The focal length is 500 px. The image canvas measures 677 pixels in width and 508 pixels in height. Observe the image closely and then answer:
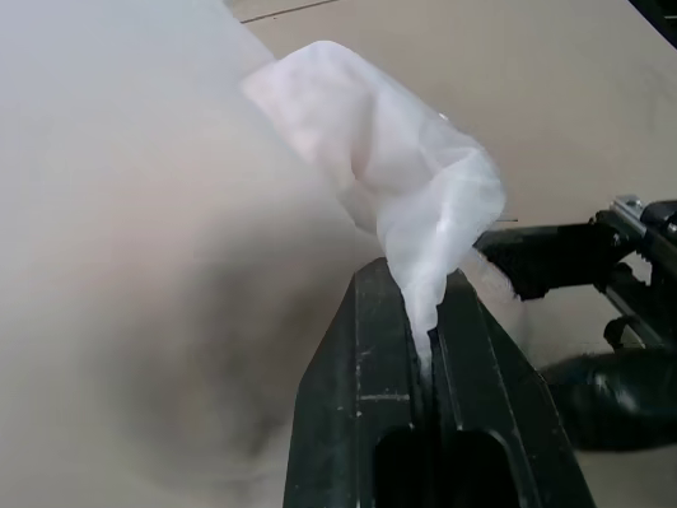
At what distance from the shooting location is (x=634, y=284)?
0.504ft

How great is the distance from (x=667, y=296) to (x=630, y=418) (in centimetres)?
5.8

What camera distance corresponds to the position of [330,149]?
10.3cm

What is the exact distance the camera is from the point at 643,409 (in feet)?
0.323

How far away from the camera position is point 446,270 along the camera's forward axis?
7.3 centimetres

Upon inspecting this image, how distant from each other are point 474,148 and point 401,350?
0.041 m

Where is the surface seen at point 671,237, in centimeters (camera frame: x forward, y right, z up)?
(13.6, 9.3, 0.5)

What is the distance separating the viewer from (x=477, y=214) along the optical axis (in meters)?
0.078

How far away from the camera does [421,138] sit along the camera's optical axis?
0.088 metres

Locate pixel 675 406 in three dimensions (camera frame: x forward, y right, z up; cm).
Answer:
(9.9, 6.8, -3.1)

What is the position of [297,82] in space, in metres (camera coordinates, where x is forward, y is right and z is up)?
(0.106, -0.009, 0.037)

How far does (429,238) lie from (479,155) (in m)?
0.019

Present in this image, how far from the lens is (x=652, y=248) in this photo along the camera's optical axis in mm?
143

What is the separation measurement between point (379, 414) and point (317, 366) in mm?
11

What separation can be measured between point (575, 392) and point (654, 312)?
0.206 ft

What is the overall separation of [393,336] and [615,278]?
124 millimetres

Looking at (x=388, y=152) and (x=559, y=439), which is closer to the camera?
(x=559, y=439)

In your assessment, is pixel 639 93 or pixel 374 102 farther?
pixel 639 93

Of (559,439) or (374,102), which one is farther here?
(374,102)

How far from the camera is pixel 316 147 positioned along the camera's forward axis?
103 millimetres

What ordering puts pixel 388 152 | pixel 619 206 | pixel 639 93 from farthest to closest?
1. pixel 639 93
2. pixel 619 206
3. pixel 388 152

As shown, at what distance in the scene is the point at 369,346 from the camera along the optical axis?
0.066 m

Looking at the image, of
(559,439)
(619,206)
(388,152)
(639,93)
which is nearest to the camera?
(559,439)
